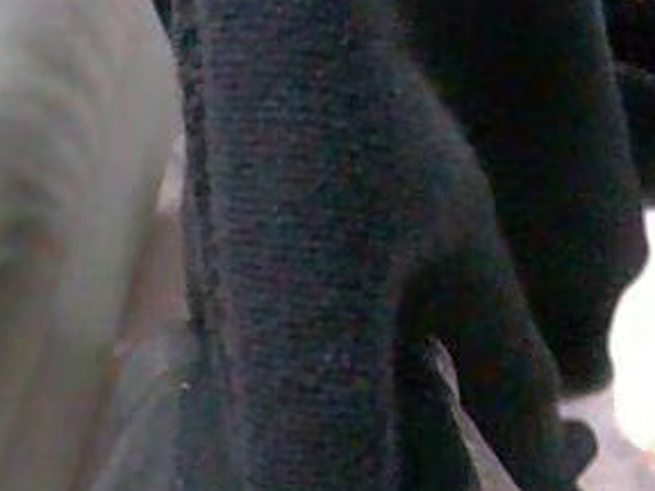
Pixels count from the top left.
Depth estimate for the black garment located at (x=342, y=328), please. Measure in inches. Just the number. 2.3
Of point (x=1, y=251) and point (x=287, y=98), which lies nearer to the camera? point (x=287, y=98)
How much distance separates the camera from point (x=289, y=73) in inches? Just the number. 2.3
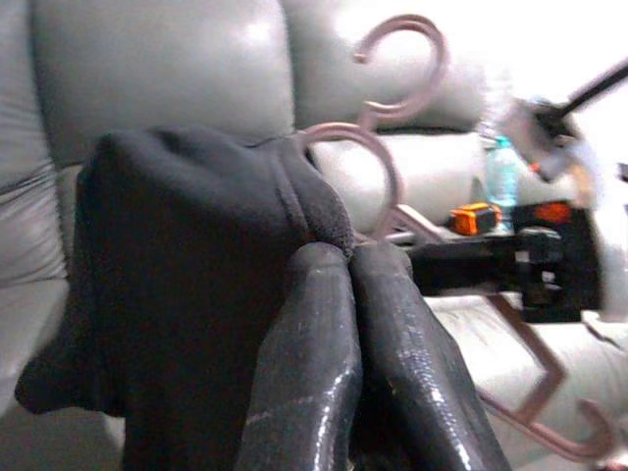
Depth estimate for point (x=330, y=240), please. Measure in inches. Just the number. 3.6
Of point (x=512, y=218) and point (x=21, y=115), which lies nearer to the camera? point (x=512, y=218)
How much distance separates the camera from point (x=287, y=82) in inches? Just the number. 35.6
